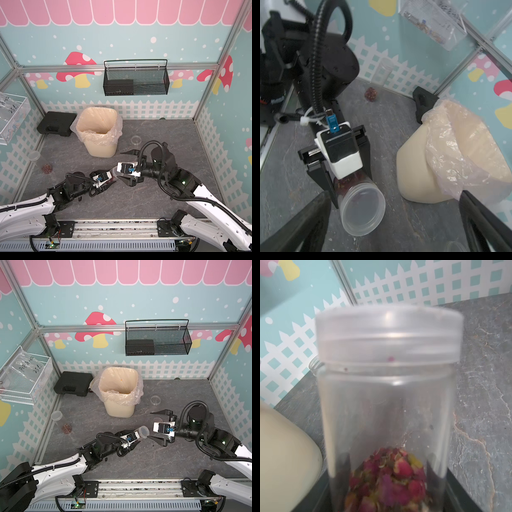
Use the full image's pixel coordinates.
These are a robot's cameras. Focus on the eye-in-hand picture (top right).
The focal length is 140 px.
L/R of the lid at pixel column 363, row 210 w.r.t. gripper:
Left
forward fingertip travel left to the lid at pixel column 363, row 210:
4.5 cm
